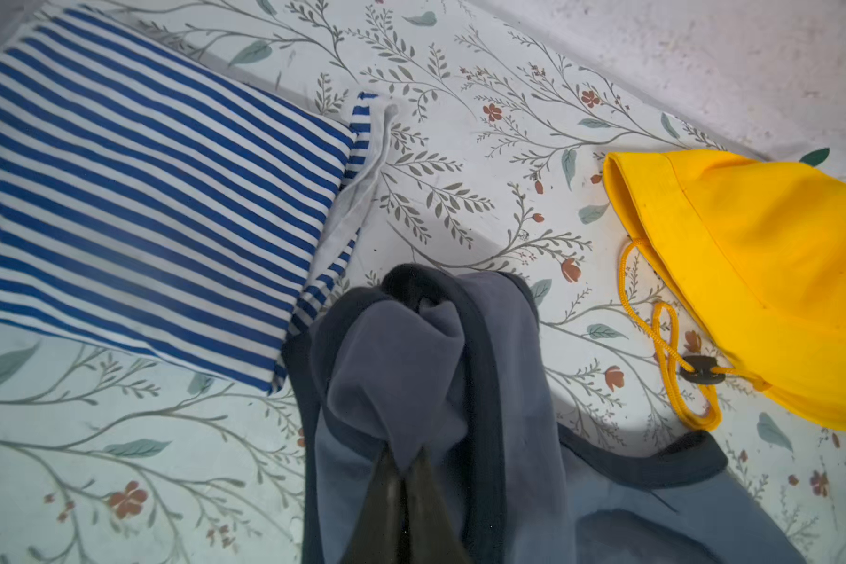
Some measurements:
With the gripper at the image centre, which of its sides is less likely to bump the floral table cover at (141, 461), left or right?

Right.

From the camera's point of view, which way should the gripper move to get away from the yellow hat at (765, 238), left or right?

Left.

With the least rotation, the arm should get the floral table cover at (141, 461) off the edge of the image. Should the camera yaw left or right?

Right.

